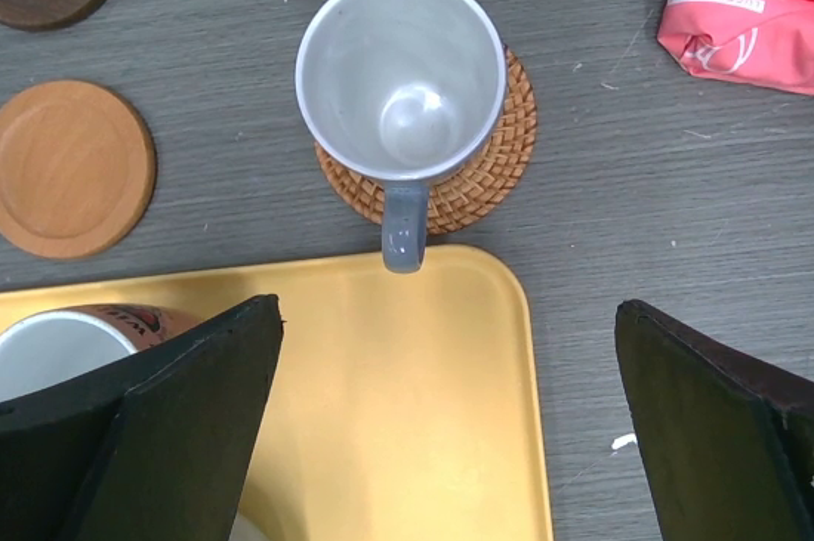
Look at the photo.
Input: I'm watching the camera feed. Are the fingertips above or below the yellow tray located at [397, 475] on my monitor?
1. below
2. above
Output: 2.
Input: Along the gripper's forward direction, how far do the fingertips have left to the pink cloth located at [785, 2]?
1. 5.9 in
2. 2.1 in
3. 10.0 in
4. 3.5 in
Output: 1.
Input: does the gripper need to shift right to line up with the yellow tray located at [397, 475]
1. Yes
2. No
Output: 2.
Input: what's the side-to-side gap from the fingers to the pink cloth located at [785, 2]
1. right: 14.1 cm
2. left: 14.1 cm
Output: 1.
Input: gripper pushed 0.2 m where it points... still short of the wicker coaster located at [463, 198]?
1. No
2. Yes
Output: 1.
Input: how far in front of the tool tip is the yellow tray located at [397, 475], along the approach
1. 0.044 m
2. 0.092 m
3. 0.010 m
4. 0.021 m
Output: 3.
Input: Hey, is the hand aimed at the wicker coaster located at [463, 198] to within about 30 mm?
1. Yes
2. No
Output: 2.
